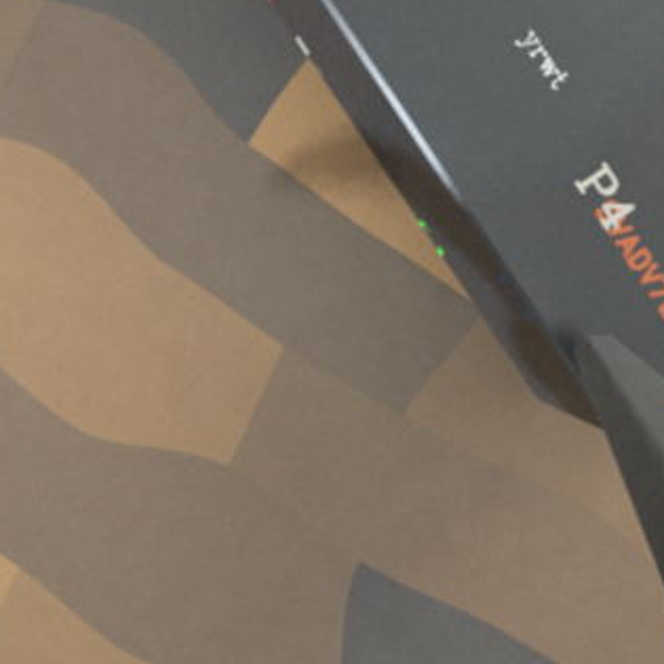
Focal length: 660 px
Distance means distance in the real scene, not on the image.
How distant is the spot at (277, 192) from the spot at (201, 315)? approximately 3.0cm
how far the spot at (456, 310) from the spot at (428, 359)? approximately 1.2cm
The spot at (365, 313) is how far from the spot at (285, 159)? approximately 3.6cm
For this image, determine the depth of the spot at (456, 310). approximately 14.4cm
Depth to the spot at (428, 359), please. approximately 14.4cm
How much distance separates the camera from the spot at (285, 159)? approximately 13.6cm
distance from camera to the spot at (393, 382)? approximately 14.4cm
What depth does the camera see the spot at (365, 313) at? approximately 14.1cm
